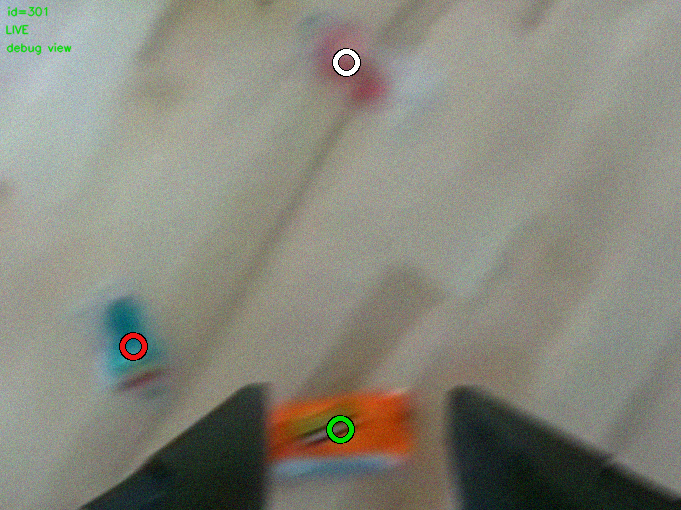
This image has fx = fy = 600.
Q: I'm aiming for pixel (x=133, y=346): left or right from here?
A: left
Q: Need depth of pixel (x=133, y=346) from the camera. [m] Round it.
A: 0.31
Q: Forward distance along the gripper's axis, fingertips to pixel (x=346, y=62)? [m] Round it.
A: 0.23
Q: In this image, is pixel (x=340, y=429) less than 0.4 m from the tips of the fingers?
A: Yep.
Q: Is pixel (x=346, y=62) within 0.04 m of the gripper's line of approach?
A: Nope.
